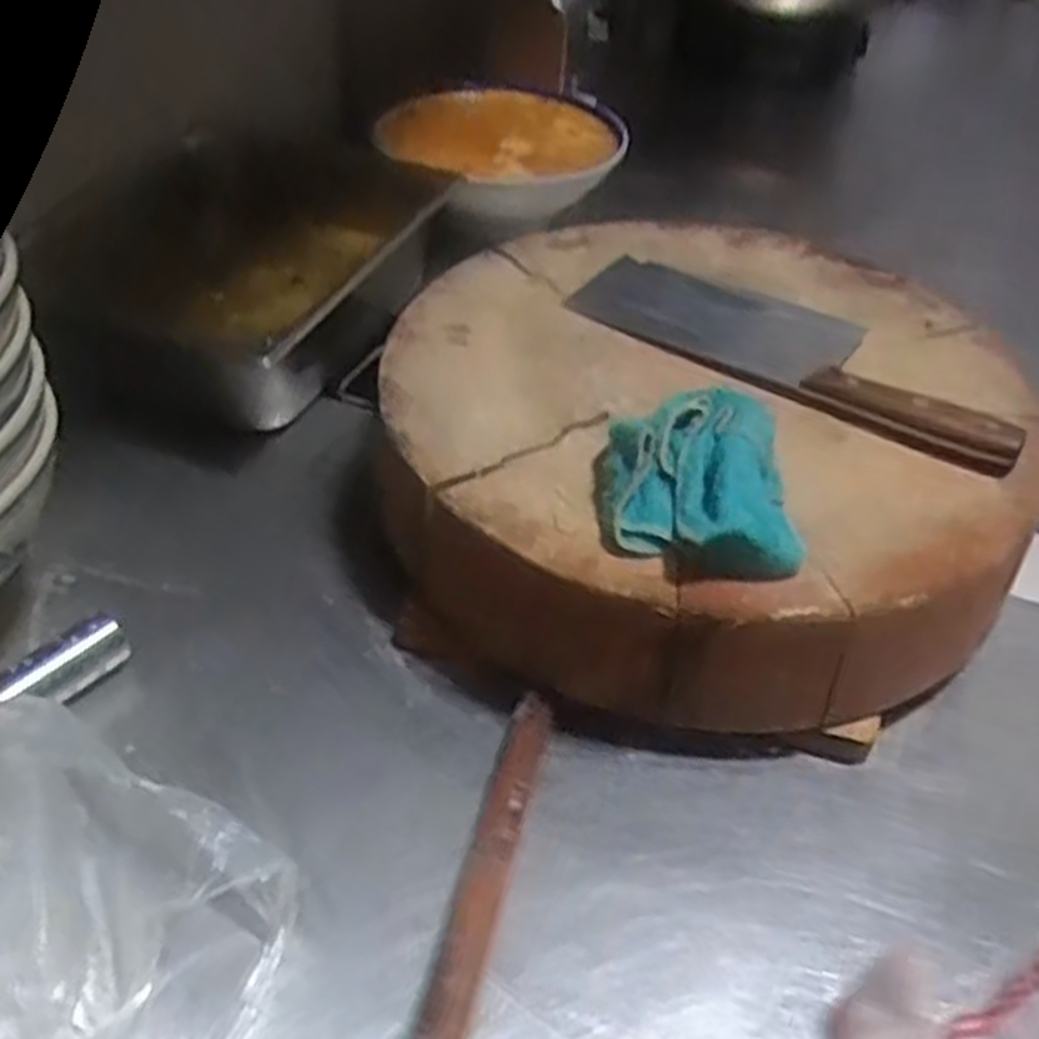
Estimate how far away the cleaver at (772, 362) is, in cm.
68.4
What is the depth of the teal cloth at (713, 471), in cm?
55.4
